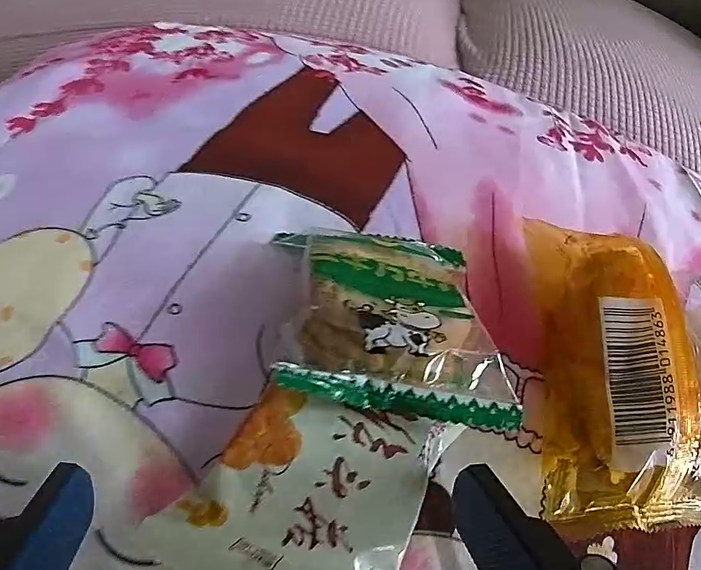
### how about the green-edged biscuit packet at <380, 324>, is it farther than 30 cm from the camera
Nope

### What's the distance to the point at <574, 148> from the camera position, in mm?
251 mm

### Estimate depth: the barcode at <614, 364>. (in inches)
5.0 in

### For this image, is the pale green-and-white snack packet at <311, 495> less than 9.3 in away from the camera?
Yep

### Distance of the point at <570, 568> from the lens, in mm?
70 mm

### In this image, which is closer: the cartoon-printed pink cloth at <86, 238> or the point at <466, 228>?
The cartoon-printed pink cloth at <86, 238>

